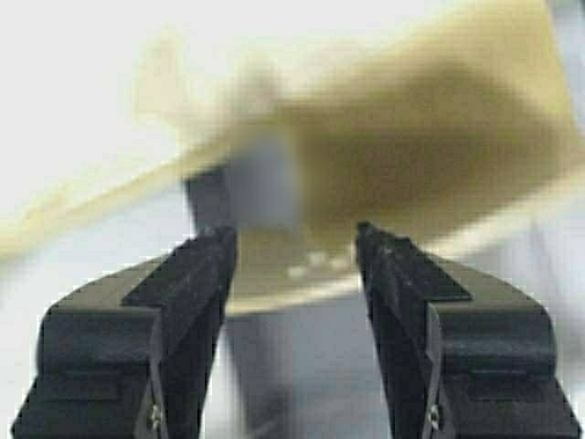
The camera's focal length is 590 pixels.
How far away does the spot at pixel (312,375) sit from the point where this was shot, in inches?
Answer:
50.8 in
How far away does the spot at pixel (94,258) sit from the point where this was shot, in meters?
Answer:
1.011 m
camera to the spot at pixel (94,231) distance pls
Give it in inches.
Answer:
40.3 in
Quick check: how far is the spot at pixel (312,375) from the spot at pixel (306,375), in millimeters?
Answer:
14 mm
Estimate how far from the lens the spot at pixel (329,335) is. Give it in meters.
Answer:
1.252 m
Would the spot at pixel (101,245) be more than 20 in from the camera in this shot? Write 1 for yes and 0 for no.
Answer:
1
